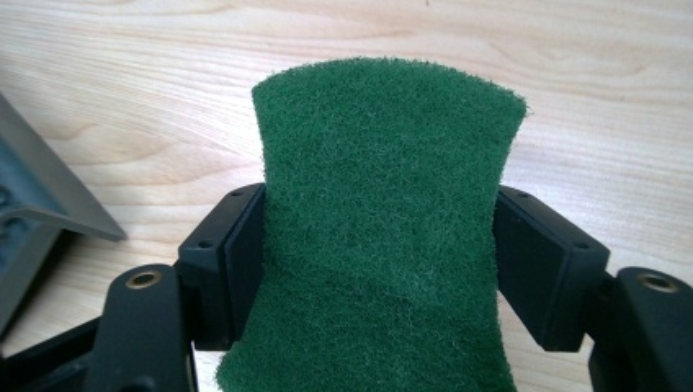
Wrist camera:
What's the spatial distance between the basket at <40, 203> and the sponge at <384, 203>? Round it.
Just about 14 centimeters.
Work out how far the basket at <40, 203> is from the camera's viewpoint. Round it.
14 centimeters from the camera.
I'd like the distance from the camera to the sponge at <384, 203>. Round it.
The sponge at <384, 203> sits about 9 centimeters away.
How long would a straight line from pixel <339, 97> to pixel <237, 116> be? Round it.
I'd say 12 centimeters.
Pixel <237, 116> nearer to the lens than pixel <543, 209>?
No
Let me know the depth of pixel <391, 267>. Round it.
Pixel <391, 267> sits about 8 centimeters away.
How far apart are pixel <543, 209> and pixel <391, 267> in real space, point to point? Round it.
Estimated: 4 centimeters.
Please verify whether the lens is less than 10 centimeters from pixel <334, 366>.
Yes
